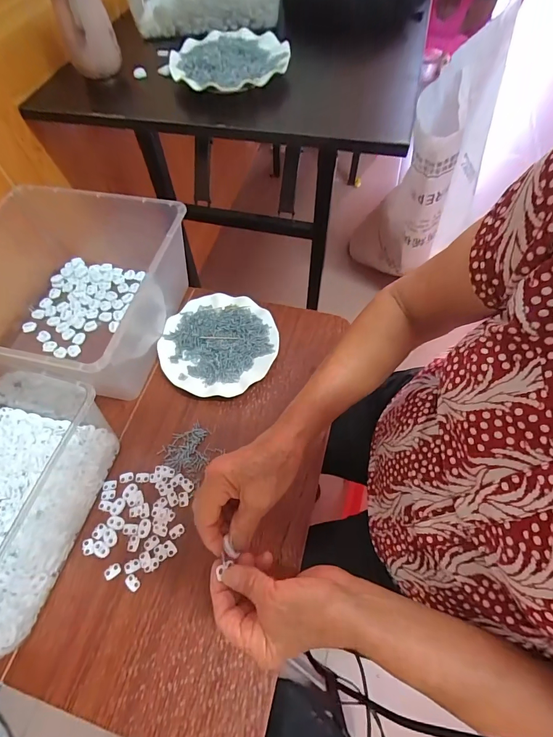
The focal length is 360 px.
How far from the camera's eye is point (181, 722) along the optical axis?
0.356 metres

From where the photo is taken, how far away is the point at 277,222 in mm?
772

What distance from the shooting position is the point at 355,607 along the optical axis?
25.9 cm

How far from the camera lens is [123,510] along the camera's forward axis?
0.450 meters

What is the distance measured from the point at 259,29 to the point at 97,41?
0.292 metres

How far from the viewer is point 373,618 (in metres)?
0.256

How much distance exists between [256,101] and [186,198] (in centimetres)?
31.9

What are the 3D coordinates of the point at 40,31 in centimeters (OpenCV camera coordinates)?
(-40.6, -57.9, 61.7)

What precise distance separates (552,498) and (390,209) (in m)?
1.266

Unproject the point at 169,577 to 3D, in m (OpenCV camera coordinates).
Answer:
(-0.129, 0.251, 0.414)

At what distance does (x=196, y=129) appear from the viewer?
534mm

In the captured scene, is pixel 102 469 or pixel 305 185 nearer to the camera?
pixel 102 469

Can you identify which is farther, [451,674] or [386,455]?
[386,455]

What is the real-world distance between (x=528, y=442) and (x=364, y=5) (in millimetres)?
878

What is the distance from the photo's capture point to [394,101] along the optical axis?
2.514 feet

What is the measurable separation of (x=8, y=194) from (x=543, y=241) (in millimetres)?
709

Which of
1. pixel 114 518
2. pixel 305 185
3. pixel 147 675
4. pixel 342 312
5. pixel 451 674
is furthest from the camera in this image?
pixel 342 312

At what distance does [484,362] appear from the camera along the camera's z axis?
0.844ft

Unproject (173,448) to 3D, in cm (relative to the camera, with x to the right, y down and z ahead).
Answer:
(-14.6, 11.3, 49.2)

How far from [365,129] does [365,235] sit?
0.580m

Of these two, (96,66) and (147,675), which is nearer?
(147,675)

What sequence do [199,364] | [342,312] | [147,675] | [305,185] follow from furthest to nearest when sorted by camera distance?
[342,312]
[305,185]
[199,364]
[147,675]

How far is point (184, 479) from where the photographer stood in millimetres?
470
